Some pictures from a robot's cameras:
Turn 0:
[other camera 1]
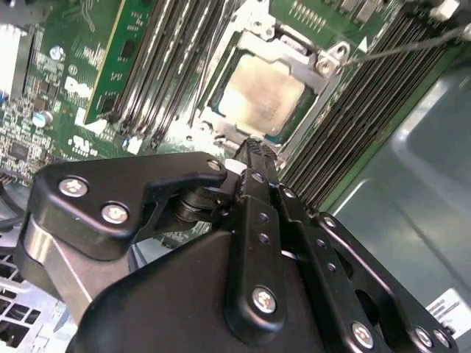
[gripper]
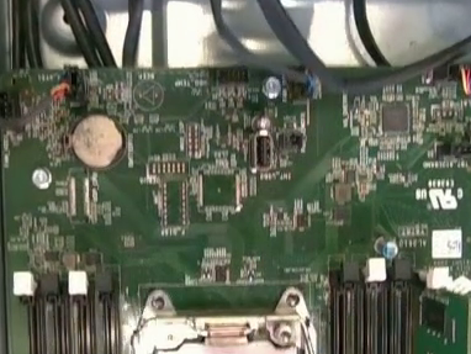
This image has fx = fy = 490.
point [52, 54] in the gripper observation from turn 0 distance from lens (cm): 21
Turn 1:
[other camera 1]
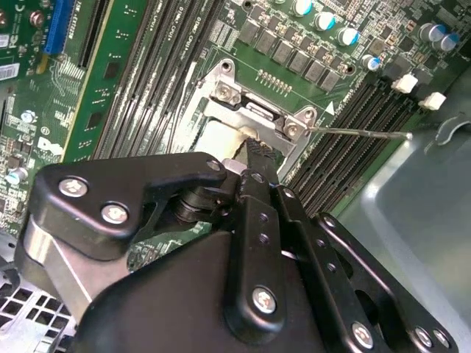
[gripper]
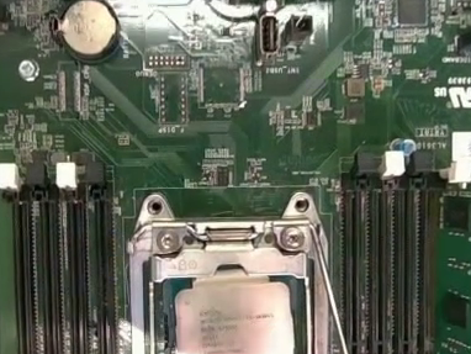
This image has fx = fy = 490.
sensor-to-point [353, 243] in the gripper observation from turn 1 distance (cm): 19
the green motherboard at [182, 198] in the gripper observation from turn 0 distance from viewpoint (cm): 20
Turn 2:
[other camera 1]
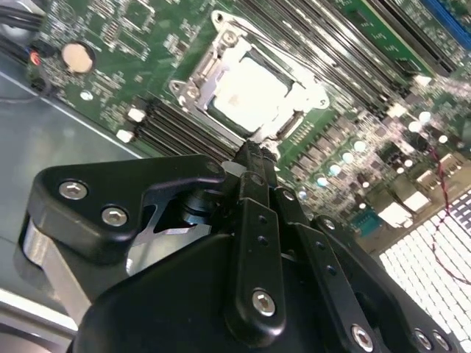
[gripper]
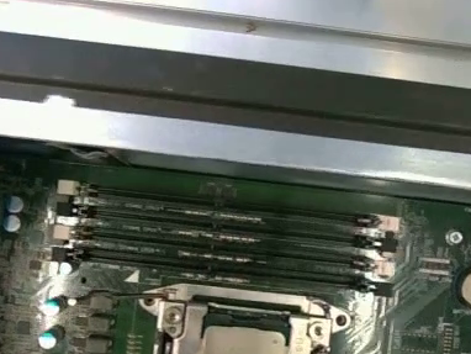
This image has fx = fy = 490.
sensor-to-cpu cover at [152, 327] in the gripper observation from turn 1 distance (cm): 18
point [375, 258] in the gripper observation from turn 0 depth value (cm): 21
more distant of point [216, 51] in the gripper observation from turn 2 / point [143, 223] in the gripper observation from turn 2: point [216, 51] in the gripper observation from turn 2
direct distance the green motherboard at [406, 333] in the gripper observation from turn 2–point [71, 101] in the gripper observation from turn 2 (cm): 21
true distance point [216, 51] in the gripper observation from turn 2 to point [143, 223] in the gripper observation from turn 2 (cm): 10
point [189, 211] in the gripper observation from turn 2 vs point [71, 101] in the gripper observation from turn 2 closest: point [71, 101] in the gripper observation from turn 2
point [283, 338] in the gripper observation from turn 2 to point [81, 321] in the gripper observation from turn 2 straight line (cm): 10
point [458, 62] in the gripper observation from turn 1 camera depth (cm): 20
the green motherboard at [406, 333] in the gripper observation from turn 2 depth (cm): 24
